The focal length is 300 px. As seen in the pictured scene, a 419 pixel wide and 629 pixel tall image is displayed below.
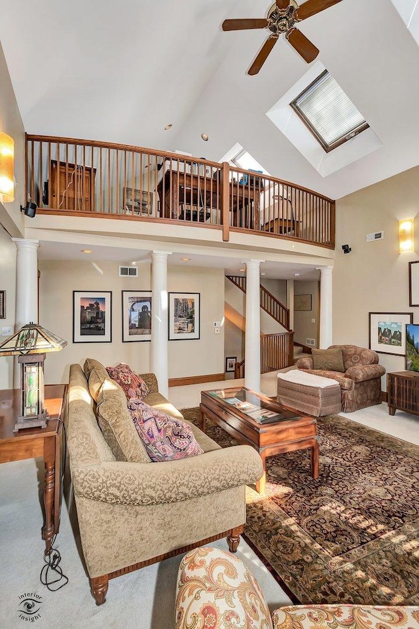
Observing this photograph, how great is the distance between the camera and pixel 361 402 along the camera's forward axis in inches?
179

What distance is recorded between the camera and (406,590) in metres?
1.58

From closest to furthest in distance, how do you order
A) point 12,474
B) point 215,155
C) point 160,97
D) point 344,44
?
point 12,474 → point 344,44 → point 160,97 → point 215,155

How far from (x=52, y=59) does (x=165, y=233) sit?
208cm

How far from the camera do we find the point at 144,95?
439cm

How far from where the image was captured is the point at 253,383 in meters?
5.23

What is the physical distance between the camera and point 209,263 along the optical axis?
18.7 feet

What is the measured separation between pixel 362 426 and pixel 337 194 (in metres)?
4.25

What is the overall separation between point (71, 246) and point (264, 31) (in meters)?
3.98

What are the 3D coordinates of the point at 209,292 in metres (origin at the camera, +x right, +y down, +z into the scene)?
(0.01, -0.48, 6.38)

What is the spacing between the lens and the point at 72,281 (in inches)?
210

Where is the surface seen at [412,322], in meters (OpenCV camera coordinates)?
(3.14, 0.12, 4.59)

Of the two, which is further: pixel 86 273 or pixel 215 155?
pixel 215 155

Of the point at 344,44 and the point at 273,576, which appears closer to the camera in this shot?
the point at 273,576

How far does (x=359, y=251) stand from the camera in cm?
546

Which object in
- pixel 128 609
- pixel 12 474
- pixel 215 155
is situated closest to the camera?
pixel 128 609

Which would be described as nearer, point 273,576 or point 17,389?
point 273,576

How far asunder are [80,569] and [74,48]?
4.44 meters

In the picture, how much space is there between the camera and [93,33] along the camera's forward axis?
2.97 meters

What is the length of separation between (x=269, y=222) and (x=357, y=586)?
5.24 meters

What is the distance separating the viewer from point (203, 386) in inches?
235

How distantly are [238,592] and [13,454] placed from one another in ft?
5.02

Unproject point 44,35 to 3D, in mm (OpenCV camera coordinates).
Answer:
(-1511, -2556, 2705)
